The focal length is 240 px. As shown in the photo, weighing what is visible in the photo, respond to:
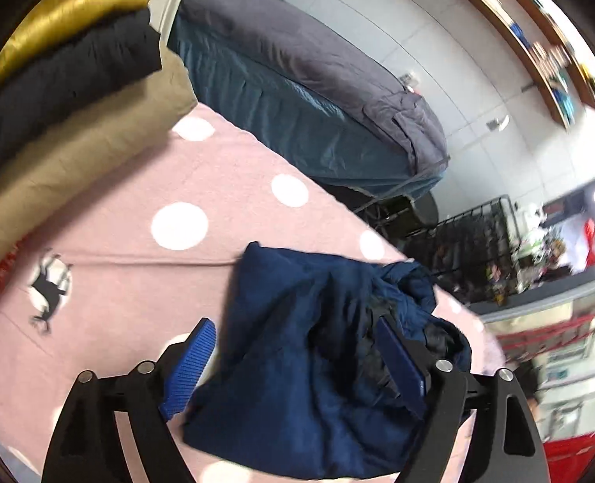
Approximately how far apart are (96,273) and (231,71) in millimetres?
1012

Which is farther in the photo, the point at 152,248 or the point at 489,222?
the point at 489,222

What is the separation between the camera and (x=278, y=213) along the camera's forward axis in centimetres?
37.5

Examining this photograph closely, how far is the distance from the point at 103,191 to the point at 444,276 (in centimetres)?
144.2

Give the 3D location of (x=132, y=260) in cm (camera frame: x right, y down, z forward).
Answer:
(-19.7, 2.1, 23.7)

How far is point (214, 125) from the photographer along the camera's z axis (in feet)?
1.253

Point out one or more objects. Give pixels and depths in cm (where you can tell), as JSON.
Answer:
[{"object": "dark blue padded jacket", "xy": [296, 364]}, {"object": "black wire rack", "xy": [471, 244]}, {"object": "grey-blue mattress", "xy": [304, 92], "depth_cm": 77.3}, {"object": "pink polka-dot bedspread", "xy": [140, 272], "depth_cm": 24.0}]

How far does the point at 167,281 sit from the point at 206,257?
5.9 cm

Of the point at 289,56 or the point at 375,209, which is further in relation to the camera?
the point at 375,209

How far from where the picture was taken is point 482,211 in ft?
3.810

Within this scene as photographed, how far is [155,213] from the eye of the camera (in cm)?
27.2

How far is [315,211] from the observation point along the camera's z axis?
428 millimetres

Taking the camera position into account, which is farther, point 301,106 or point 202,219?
point 301,106

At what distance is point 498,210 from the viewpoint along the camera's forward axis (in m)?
1.030

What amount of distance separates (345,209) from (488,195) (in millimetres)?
1396

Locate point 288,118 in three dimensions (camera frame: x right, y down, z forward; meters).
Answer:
(-0.036, -0.503, 0.883)

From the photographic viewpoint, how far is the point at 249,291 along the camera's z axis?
0.890 feet

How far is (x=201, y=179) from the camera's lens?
325 millimetres
